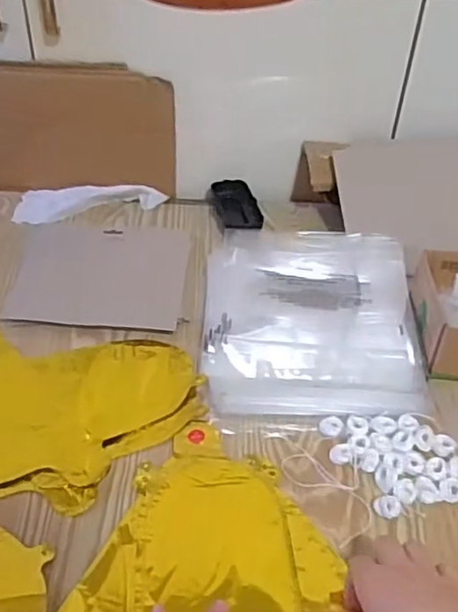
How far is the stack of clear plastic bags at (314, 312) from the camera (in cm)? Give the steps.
Opposite edges: (200, 367), (421, 367)
Physical size ≈ 23.9 cm
Size in pixels = 421 - 200 = 221 px
Focal length ≈ 610 px
Depth = focal length × physical size / size in pixels = 610 × 23.9 / 221 = 66.0 cm
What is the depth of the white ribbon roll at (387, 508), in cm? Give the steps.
Opposite edges: (373, 507), (402, 507)
Physical size ≈ 2.4 cm
Size in pixels = 402 - 373 = 29 px
Depth = focal length × physical size / size in pixels = 610 × 2.4 / 29 = 50.5 cm
